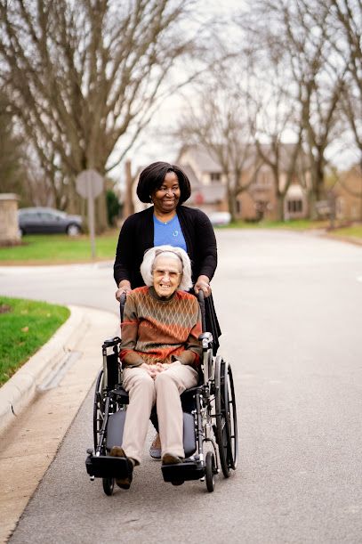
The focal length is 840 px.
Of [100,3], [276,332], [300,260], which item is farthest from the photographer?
[100,3]

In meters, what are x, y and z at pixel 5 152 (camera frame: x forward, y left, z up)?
(56.00, 11.62, 7.91)

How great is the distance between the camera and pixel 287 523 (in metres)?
4.01

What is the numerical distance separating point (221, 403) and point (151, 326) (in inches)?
23.3

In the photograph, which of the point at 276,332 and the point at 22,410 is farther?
the point at 276,332

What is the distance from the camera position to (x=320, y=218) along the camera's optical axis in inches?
1953

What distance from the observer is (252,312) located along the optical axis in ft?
40.2

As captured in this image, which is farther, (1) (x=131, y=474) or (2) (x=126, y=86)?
(2) (x=126, y=86)

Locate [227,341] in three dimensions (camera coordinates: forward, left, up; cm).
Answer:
(984, -54, -81)

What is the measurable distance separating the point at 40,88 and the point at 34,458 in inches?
1077

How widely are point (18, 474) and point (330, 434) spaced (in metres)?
2.10

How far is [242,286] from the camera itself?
16.0m

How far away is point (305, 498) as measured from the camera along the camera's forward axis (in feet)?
14.4

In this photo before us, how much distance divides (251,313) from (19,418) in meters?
6.08

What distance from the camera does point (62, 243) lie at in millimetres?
33062

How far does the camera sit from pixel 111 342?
187 inches

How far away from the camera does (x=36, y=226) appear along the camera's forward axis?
1783 inches

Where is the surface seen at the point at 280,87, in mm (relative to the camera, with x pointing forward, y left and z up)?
(48125, -5679, 10497)

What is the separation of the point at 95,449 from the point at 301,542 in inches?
48.3

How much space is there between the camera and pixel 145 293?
16.0ft

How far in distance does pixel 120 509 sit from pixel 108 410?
537mm

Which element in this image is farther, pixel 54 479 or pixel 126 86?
pixel 126 86

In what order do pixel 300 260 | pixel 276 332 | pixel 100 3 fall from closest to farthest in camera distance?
pixel 276 332 < pixel 300 260 < pixel 100 3
